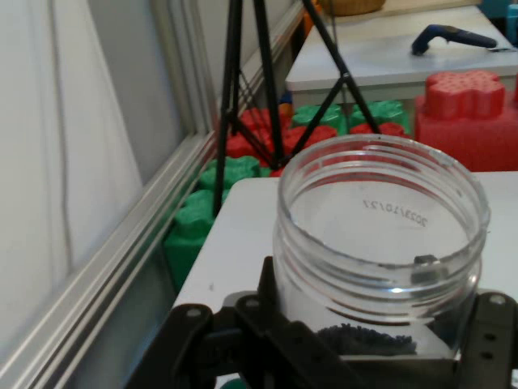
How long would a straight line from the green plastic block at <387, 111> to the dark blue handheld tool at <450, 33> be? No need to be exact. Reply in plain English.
About 0.31 m.
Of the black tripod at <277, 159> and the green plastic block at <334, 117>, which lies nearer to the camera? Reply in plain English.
The black tripod is in front.
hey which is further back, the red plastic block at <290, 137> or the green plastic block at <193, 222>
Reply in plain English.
It's the red plastic block.
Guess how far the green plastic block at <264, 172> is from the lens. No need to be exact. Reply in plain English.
Roughly 1.10 m from the viewpoint.
